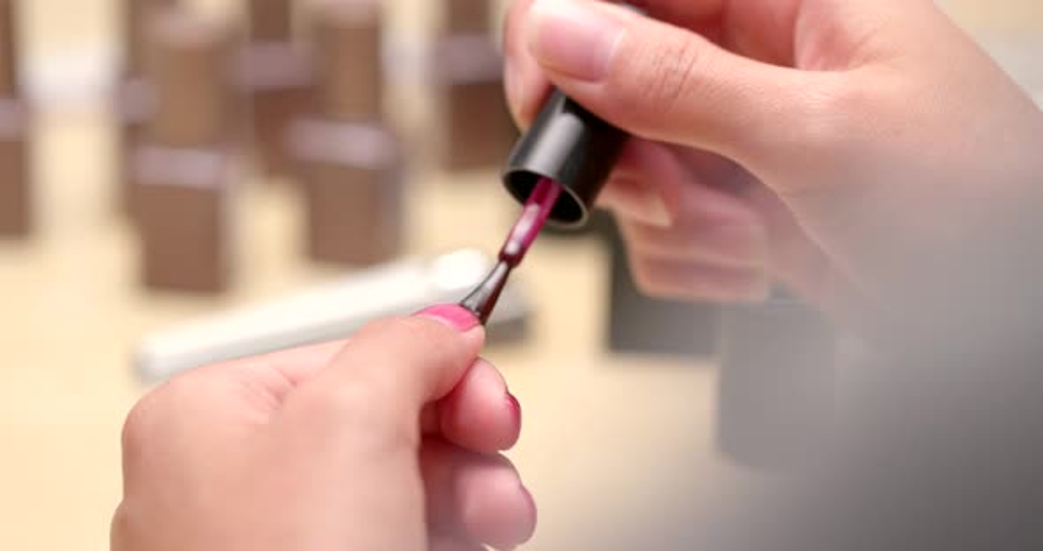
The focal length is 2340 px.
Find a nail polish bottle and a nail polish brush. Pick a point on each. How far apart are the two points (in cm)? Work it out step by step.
Nail polish bottle: at (188, 158), depth: about 65.9 cm
Nail polish brush: at (550, 184), depth: about 49.0 cm
Offset in the image plane: about 10.1 cm
Depth offset = 65.9 - 49.0 = 16.9 cm
Total distance = sqrt(offset in the image plane^2 + depth offset^2) = sqrt(10.1^2 + 16.9^2) = 19.7 cm
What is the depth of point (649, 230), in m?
0.615
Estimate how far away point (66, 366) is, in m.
0.621
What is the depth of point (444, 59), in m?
0.739
